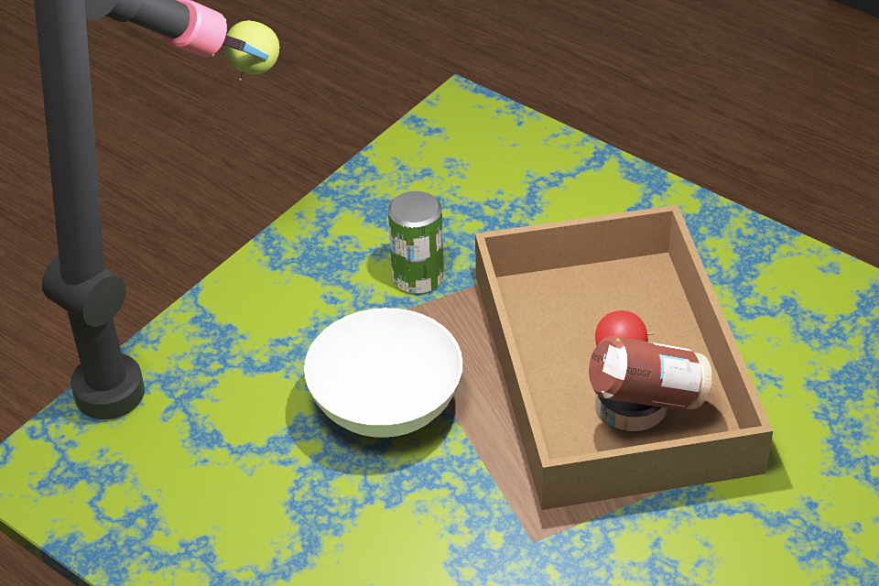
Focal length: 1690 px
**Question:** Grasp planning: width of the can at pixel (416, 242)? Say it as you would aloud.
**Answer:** six centimetres

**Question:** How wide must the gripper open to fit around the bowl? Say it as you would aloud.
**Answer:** eighteen centimetres

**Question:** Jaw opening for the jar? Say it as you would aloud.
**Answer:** seven centimetres

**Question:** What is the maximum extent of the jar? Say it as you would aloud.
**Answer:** fourteen centimetres

